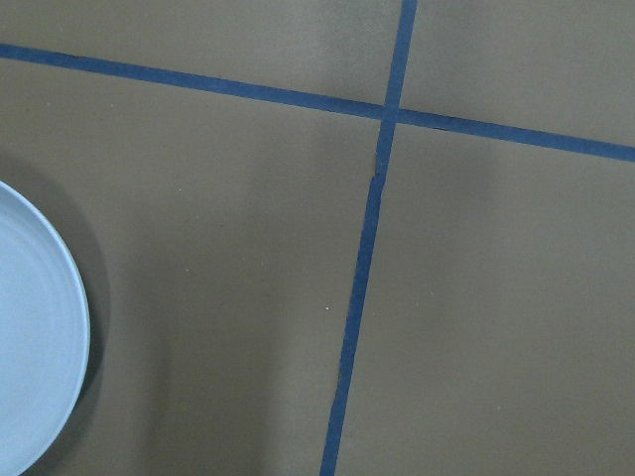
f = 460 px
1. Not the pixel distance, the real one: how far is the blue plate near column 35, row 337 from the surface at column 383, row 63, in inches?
12.1 in
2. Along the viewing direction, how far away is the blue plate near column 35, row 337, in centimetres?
31.8 cm
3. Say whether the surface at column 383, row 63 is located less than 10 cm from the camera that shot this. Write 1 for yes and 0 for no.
0
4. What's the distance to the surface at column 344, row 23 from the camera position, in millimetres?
317 mm
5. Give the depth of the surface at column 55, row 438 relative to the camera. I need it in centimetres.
30.2 cm
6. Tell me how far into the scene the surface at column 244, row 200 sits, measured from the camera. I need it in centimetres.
32.0 cm
